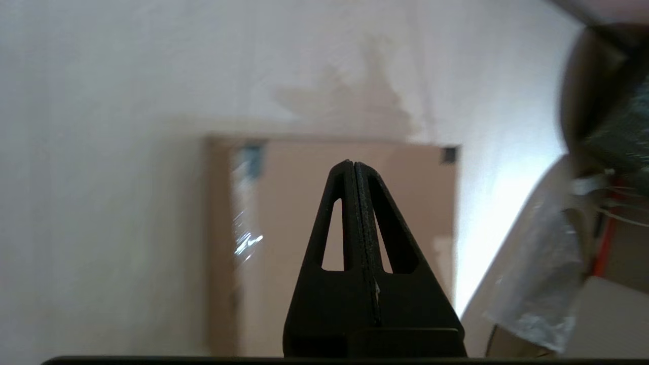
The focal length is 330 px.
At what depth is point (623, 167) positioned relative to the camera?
0.813 metres

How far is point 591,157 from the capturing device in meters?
0.855

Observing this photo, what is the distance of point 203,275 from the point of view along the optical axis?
0.342 metres

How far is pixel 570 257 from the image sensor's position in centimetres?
88.2

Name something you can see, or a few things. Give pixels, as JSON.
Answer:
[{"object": "shoebox", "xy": [304, 203]}]

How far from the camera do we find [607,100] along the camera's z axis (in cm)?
77.7

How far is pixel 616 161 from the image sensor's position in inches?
31.87
